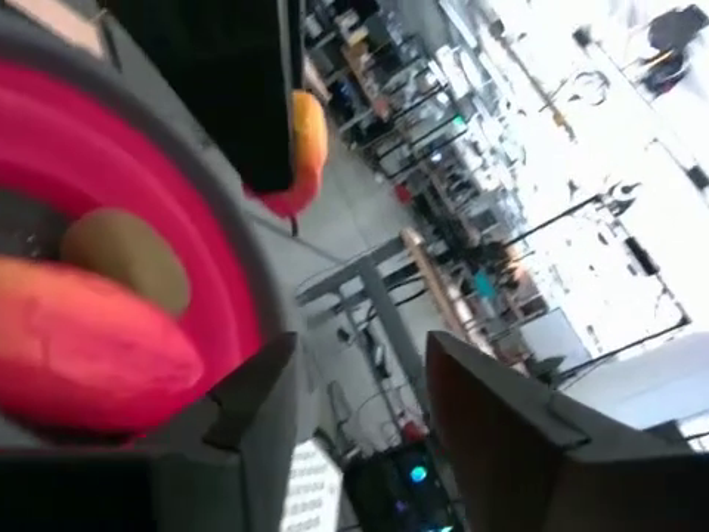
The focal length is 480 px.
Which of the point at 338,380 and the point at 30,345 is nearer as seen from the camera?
the point at 30,345

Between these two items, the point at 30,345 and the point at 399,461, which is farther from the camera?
the point at 399,461

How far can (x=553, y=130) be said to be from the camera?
4.415 meters

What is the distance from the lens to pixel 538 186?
14.553ft

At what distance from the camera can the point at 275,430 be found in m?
0.075

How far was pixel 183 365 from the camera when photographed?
7.82 inches

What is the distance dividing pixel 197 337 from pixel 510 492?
0.669 ft

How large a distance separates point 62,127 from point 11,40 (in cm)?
5.0

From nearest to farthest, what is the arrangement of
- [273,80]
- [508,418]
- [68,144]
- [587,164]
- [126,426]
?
[508,418] → [273,80] → [126,426] → [68,144] → [587,164]

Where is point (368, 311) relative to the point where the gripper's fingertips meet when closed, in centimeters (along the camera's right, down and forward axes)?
(8.7, 28.7, 314.4)

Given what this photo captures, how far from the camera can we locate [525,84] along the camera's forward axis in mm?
4575

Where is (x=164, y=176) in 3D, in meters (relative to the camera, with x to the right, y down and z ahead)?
(-0.107, -0.050, 0.259)

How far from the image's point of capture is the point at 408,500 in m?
2.341

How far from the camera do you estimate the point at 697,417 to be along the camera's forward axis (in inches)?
134.16

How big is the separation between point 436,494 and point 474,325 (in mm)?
953

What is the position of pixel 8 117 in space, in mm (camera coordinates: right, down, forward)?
(-149, -64, 191)

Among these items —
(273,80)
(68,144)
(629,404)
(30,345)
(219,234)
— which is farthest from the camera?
(629,404)

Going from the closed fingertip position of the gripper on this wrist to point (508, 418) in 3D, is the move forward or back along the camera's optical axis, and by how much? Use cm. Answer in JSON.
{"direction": "back", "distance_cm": 3.9}

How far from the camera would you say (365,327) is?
125.72 inches

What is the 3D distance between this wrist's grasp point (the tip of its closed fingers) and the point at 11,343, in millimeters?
115

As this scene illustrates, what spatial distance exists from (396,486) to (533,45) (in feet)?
13.273

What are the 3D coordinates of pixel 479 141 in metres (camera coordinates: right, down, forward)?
(1.255, -1.267, 4.956)

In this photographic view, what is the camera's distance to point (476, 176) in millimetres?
4956

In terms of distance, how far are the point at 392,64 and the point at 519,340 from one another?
3236 mm

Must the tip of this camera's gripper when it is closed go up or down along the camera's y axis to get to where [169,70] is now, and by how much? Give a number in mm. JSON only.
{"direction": "up", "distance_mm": 63}

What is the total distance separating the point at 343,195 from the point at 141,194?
4887 mm

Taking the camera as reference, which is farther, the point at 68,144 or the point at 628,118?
the point at 628,118
